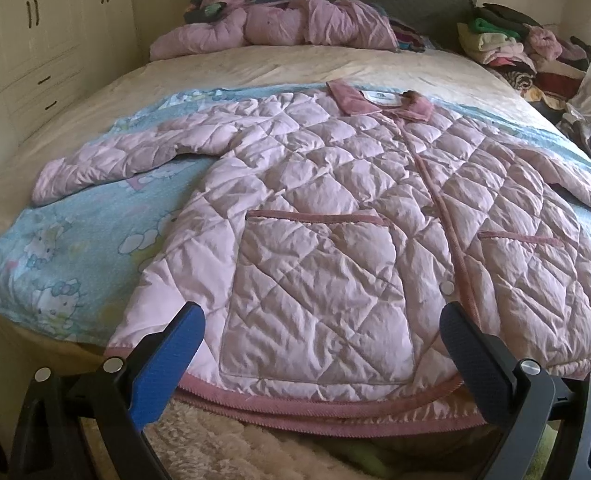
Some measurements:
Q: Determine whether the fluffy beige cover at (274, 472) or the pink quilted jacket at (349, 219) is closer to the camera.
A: The fluffy beige cover, it seems.
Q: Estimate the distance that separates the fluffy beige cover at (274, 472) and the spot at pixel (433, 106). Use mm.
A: roughly 693 mm
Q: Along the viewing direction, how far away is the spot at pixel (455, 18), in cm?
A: Around 136.0 cm.
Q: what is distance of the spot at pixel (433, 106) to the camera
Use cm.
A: Depth: 55.1 cm.
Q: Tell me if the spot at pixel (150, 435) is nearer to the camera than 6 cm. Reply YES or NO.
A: NO
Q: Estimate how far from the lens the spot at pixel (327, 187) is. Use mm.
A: 320 mm, roughly.
